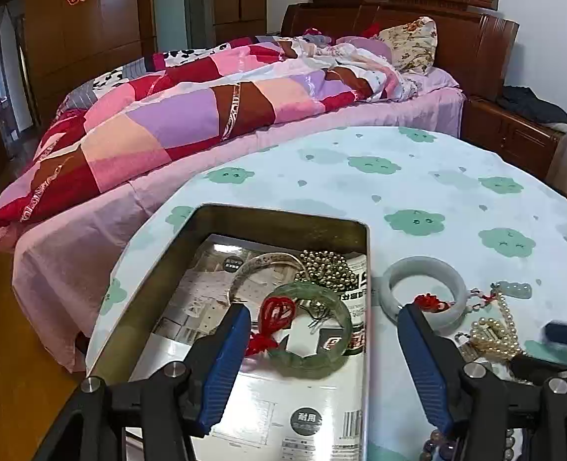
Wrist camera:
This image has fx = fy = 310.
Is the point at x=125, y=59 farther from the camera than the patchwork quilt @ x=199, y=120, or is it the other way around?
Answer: The point at x=125, y=59 is further.
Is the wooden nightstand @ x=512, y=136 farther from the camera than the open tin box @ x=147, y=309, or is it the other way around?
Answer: The wooden nightstand is further.
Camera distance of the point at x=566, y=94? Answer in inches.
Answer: It's roughly 37.7 inches from the lens.
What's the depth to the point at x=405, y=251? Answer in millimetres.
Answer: It's 272 millimetres away.
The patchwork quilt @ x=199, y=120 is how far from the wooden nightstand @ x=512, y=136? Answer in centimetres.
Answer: Somewhere around 133.9 centimetres.
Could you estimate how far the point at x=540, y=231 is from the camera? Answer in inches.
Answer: Roughly 10.5 inches.
